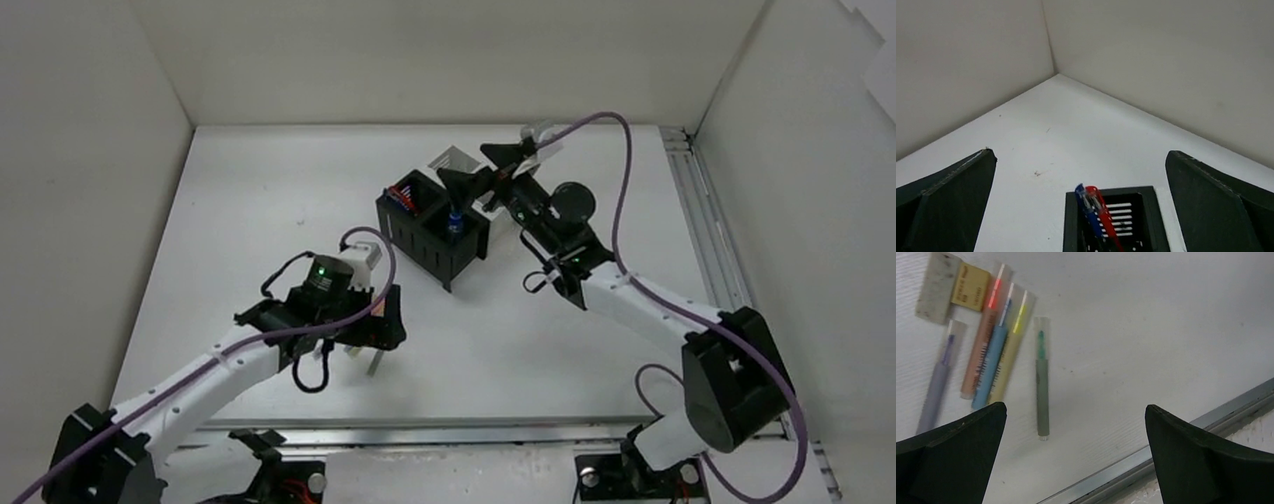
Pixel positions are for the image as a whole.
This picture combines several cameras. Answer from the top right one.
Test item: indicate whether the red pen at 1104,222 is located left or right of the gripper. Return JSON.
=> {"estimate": "right"}
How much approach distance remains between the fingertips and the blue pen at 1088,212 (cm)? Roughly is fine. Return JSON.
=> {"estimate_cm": 5}
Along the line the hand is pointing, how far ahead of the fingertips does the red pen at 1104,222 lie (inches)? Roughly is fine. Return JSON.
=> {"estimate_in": 2}
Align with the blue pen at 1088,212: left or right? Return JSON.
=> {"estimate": "right"}
